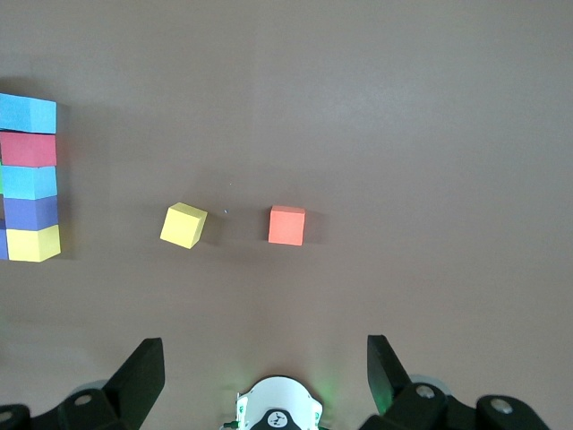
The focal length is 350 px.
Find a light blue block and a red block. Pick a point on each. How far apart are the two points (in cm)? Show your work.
Light blue block: at (24, 183), depth ≈ 62.6 cm
Red block: at (24, 150), depth ≈ 61.5 cm
Offset in the image plane ≈ 5.9 cm
Depth offset = 62.6 - 61.5 = 1.1 cm
Straight-line distance = √(offset in the image plane² + depth offset²) = √(5.9² + 1.1²) = 6.0 cm
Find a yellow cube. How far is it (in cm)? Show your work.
Pixel: (183, 223)
Edge pixels: (177, 244), (189, 206)
Size in pixels = √((189 - 177)² + (244 - 206)²) = 40 px
Actual size ≈ 7.3 cm
Depth = focal length · actual size / size in pixels = 350 · 7.3 / 40 = 63.9 cm
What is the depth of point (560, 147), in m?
0.636
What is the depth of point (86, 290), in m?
0.733
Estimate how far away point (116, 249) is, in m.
0.711
